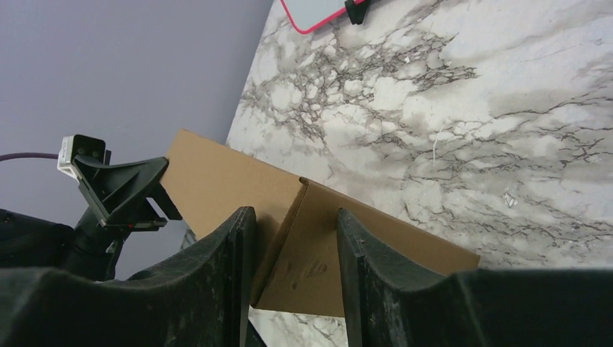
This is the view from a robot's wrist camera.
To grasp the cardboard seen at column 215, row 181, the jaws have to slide left.
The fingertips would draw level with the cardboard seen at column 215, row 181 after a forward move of 4.7 centimeters.
